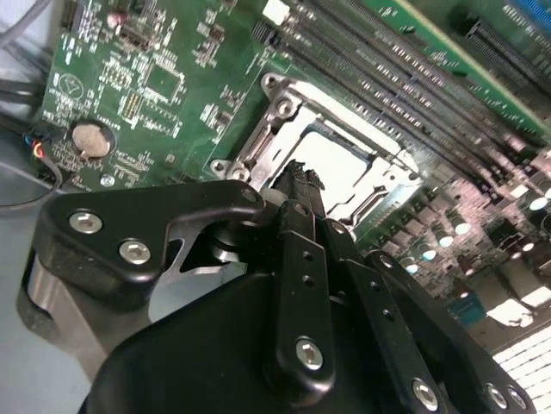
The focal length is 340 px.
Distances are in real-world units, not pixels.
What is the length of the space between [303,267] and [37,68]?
0.19 m

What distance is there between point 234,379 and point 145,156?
161 mm

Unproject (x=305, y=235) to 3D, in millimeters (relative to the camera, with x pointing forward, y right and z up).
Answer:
(106, 10, -9)

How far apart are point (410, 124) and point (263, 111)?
0.245 ft

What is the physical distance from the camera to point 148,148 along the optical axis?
19.1 cm

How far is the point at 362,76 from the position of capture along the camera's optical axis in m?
0.16

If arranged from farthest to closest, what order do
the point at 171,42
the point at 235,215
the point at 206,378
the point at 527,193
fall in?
the point at 527,193 > the point at 171,42 > the point at 235,215 > the point at 206,378

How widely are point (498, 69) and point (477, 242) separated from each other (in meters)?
0.11

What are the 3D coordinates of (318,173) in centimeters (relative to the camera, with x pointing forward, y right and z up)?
(18.5, 2.4, 1.7)

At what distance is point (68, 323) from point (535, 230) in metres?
0.24

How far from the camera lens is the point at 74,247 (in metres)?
0.07

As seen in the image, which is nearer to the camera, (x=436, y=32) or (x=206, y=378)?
(x=206, y=378)

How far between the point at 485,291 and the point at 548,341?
0.04 metres

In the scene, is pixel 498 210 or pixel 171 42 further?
pixel 498 210

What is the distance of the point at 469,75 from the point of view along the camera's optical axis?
13.7 centimetres

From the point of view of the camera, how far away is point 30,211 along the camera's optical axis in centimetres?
18.4

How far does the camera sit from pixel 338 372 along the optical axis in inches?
2.74

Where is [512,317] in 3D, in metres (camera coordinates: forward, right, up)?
(0.210, 0.148, -0.070)

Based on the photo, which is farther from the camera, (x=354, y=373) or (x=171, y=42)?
(x=171, y=42)

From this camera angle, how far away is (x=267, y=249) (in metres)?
0.11

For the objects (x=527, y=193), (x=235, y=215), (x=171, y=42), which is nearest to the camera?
(x=235, y=215)

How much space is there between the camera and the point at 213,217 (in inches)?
3.80

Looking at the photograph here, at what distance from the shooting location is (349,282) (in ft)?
0.31
